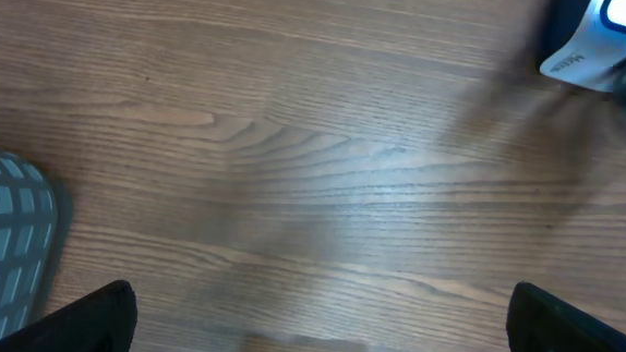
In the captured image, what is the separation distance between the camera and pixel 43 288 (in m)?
0.329

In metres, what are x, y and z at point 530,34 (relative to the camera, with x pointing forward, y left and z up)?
(0.358, -0.224, 0.146)

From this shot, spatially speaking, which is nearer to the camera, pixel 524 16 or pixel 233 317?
pixel 233 317

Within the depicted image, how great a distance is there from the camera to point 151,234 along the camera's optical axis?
1.099 ft

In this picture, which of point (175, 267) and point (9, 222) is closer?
point (9, 222)

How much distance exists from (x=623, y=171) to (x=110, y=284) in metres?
0.453

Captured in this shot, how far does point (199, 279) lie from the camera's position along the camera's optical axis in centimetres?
33.4

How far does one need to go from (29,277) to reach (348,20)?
0.357m

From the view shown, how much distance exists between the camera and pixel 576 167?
1.152 feet

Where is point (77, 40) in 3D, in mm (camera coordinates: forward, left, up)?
(344, 228, 131)

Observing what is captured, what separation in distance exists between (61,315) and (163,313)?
291 millimetres

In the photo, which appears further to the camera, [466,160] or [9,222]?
[466,160]

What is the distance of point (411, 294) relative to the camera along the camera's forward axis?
339 millimetres

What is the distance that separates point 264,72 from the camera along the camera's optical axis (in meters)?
0.347

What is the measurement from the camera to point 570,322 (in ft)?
0.226

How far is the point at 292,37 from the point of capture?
1.150 ft

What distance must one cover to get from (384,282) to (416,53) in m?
0.229

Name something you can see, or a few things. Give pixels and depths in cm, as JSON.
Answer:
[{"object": "scanner", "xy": [611, 28], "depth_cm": 29.0}]
